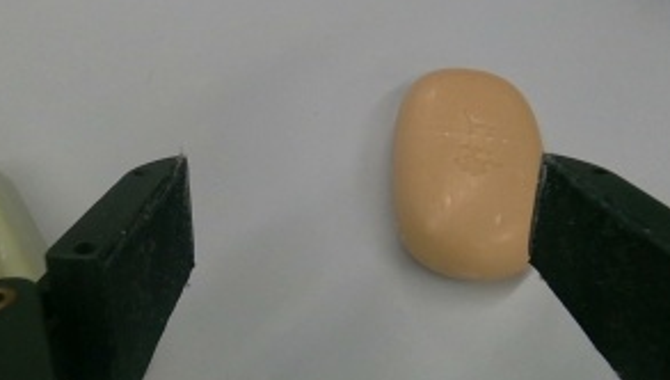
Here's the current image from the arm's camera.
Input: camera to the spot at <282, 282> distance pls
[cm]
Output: 18.2cm
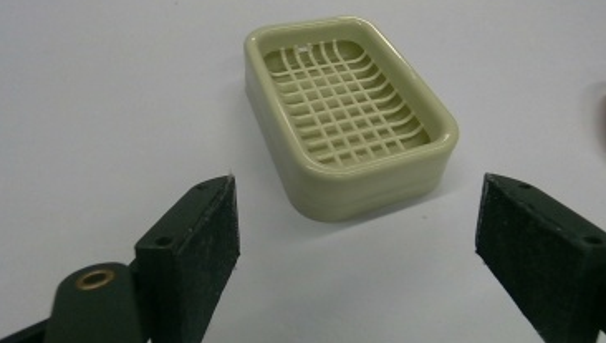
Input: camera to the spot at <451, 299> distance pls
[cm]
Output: 15.2cm
